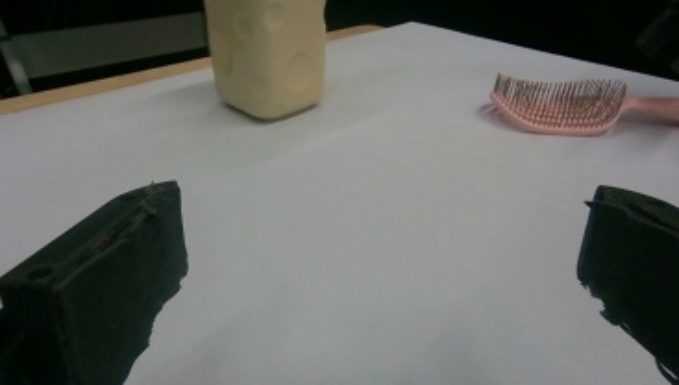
If I'm looking through this camera, how far away is the point at [463, 291]? [centimeters] Answer in a sentence. The camera is separated from the point at [463, 291] by 20.4cm.
What distance is the point at [298, 324] from the camera at? [centimeters] Answer in a sentence. The z-distance from the camera to the point at [298, 324] is 18.4cm.
What's the camera-distance offset of the point at [504, 234] beyond the point at [124, 211]? [centimeters] Answer in a sentence. Compared with the point at [124, 211], the point at [504, 234] is farther from the lens by 16.8cm.
quick q: the point at [581, 211] farther from cam than the point at [365, 360]? Write 1 for yes and 0 for no. 1
